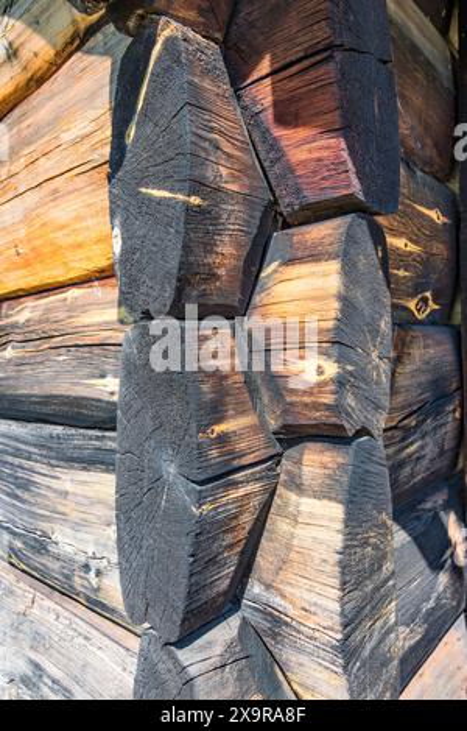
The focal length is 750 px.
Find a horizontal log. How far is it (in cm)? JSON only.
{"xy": [186, 490], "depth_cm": 71.6}
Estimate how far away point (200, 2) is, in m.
0.744
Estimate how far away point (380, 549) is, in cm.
77.7
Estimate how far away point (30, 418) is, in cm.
100.9
